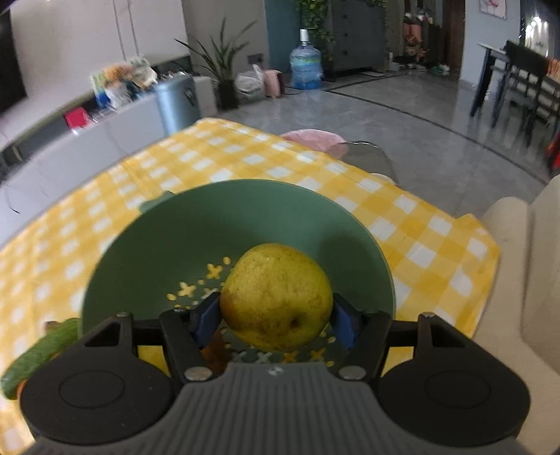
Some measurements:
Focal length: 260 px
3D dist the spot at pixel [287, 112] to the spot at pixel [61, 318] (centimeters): 180
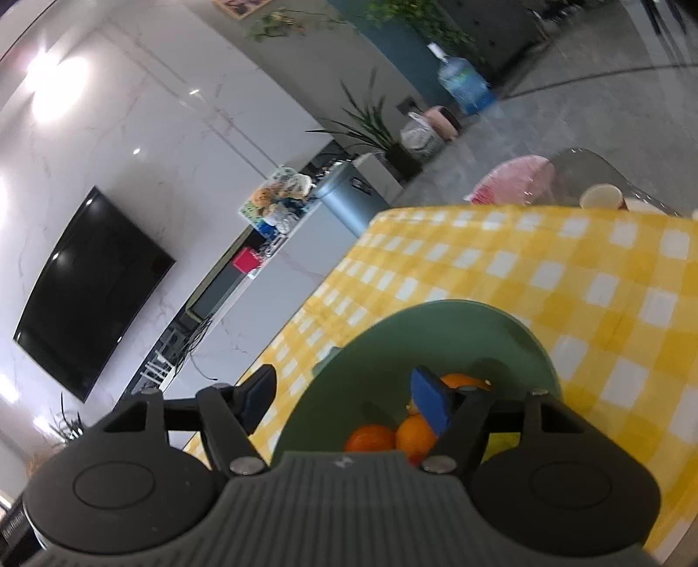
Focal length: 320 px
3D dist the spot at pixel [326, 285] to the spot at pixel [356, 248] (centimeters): 8
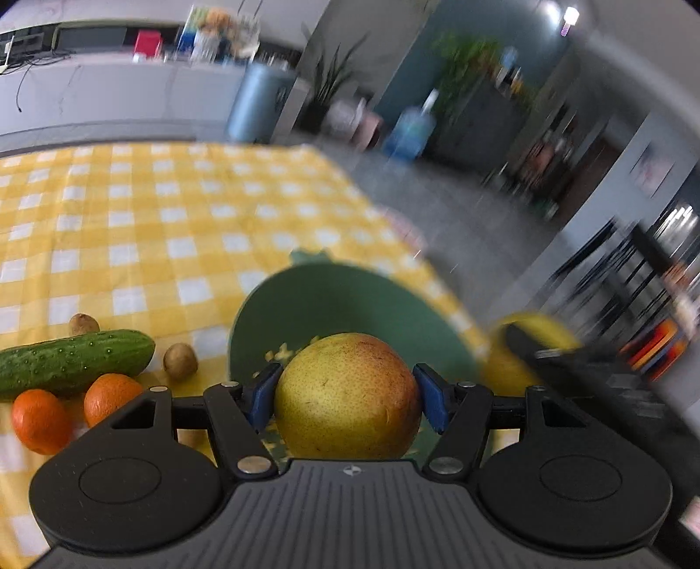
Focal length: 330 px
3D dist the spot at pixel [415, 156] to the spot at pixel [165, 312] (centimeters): 255
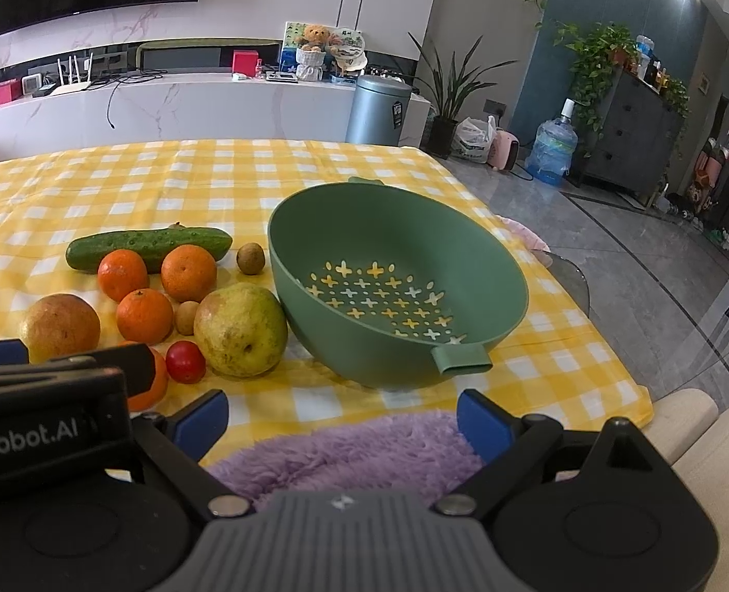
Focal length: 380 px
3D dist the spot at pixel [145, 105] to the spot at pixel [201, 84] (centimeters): 27
